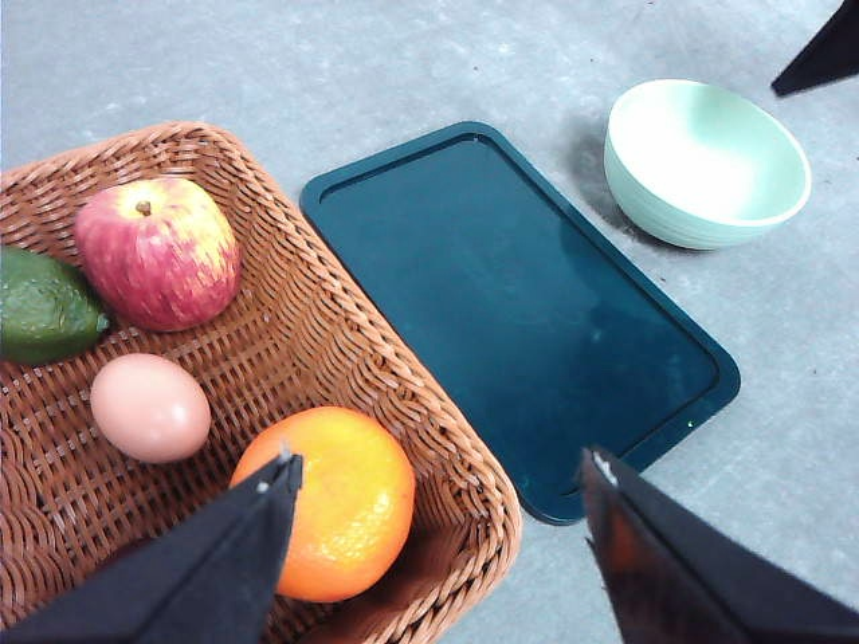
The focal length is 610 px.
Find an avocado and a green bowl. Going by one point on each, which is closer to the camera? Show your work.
Avocado: at (48, 310), depth ≈ 28.3 cm
Green bowl: at (705, 160), depth ≈ 49.2 cm
Compare the depths: 28.3 < 49.2
Closer: avocado
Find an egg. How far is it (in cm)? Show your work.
Position in the image: (150, 407)
Edges: (106, 364), (193, 451)
Span in pixels = √((193 − 106)² + (451 − 364)²) = 123 px
Real span ≈ 5.6 cm
Depth = focal length × real span / span in pixels = 610 × 5.6 / 123 = 27.8 cm
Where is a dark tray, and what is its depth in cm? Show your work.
Position in the image: (518, 302)
Edges: (409, 141), (651, 463)
Span in pixels = √((651 − 409)² + (463 − 141)²) = 403 px
Real span ≈ 27.2 cm
Depth = focal length × real span / span in pixels = 610 × 27.2 / 403 = 41.2 cm
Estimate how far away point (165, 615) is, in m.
0.075
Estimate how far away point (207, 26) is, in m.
0.499
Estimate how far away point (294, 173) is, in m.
0.421
